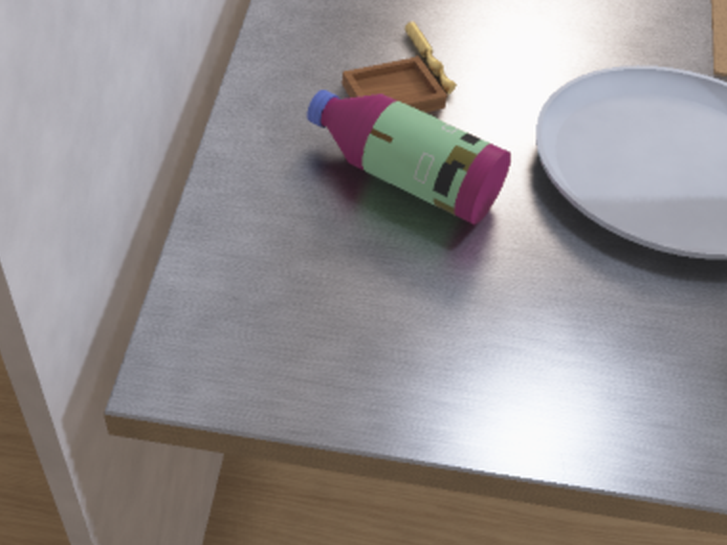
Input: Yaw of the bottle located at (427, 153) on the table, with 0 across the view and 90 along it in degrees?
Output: 33 degrees
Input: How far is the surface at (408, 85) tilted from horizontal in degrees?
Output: 0 degrees
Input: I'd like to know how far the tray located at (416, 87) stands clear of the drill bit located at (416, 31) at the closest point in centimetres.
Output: 0.8 cm
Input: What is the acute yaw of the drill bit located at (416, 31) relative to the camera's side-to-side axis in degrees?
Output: 71 degrees
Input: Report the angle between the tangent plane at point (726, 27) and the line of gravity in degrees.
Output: 90 degrees
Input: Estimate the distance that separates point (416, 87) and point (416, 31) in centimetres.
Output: 8.0 cm
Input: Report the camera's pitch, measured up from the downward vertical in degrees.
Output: 41 degrees
